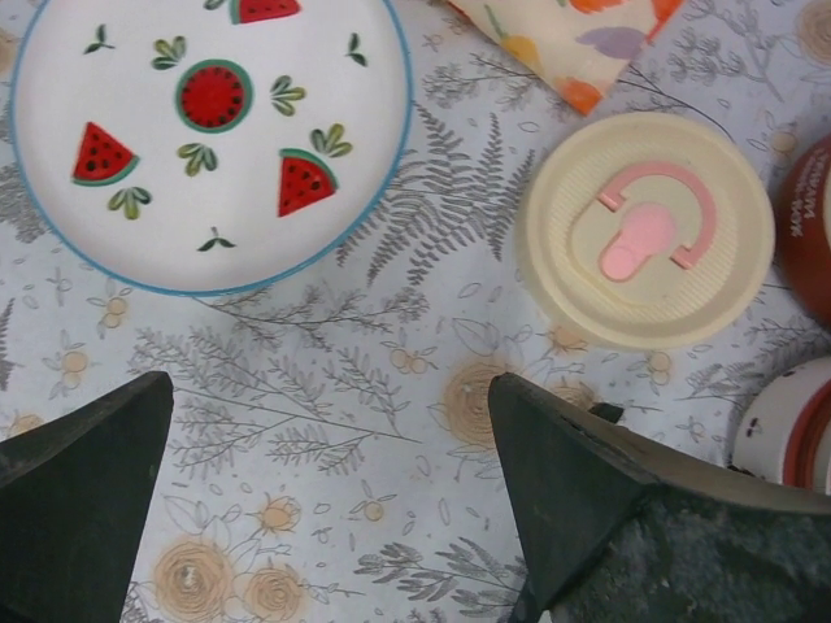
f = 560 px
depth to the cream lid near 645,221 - 0.26 m
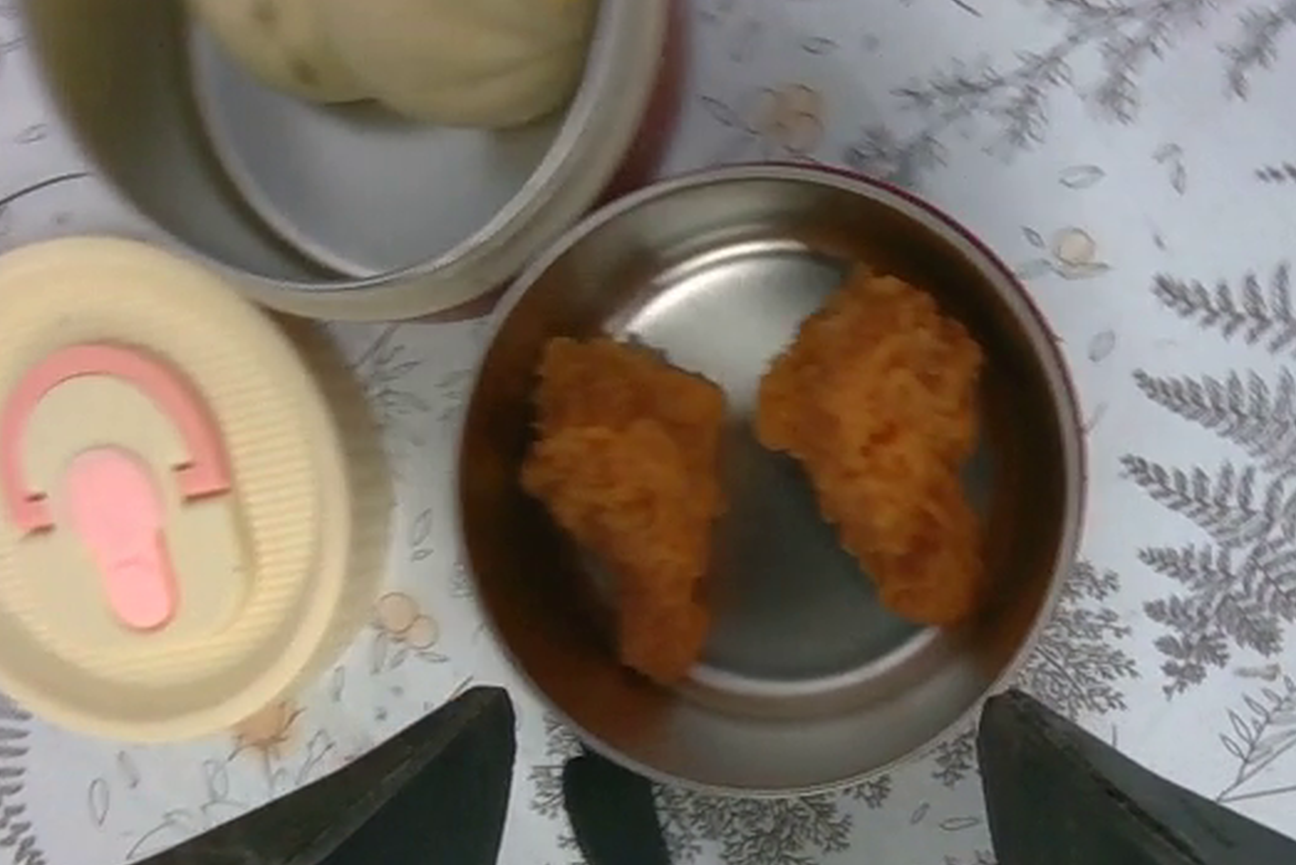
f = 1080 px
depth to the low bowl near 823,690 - 0.24 m
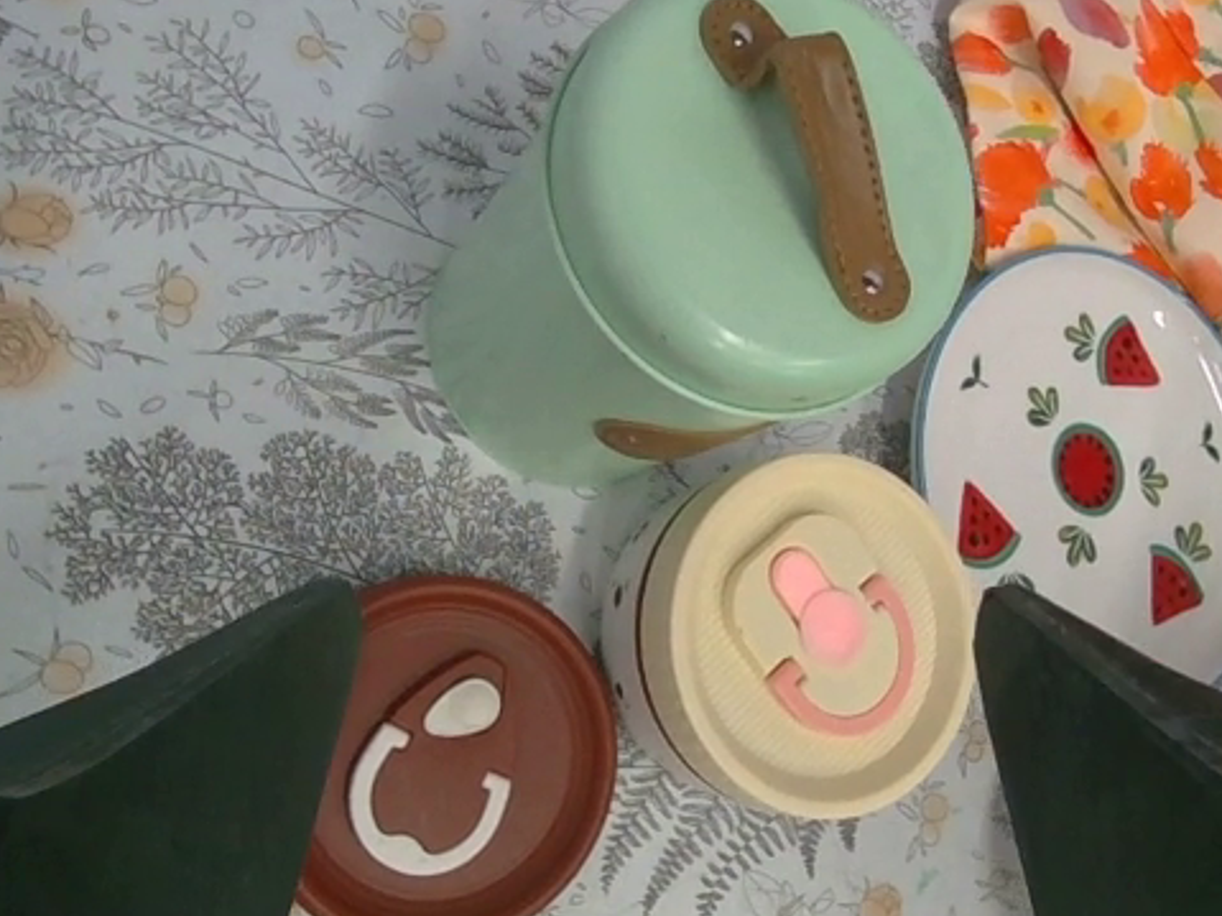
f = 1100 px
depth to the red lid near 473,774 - 0.34 m
